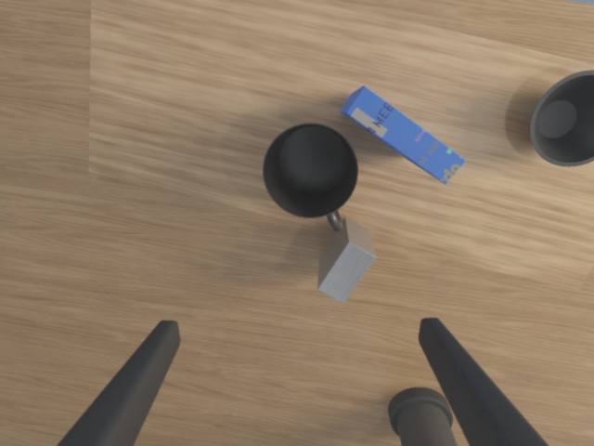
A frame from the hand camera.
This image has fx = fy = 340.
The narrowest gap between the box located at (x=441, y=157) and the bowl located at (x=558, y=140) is 10.0cm.
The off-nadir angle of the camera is 20 degrees.
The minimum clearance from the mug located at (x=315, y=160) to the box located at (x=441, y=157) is 1.6cm.
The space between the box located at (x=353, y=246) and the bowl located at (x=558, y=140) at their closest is 18.8cm.
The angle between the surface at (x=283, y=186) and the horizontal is 84 degrees.
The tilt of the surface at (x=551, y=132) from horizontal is 1 degree.
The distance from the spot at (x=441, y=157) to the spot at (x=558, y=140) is 21.7cm.
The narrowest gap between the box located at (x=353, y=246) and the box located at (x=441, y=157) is 9.6cm.
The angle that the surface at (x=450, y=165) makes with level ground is 0 degrees.
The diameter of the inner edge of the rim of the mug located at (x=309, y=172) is 9.0cm.
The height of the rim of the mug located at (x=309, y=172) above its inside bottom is 7.5cm.
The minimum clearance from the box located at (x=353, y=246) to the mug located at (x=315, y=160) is 0.5cm.
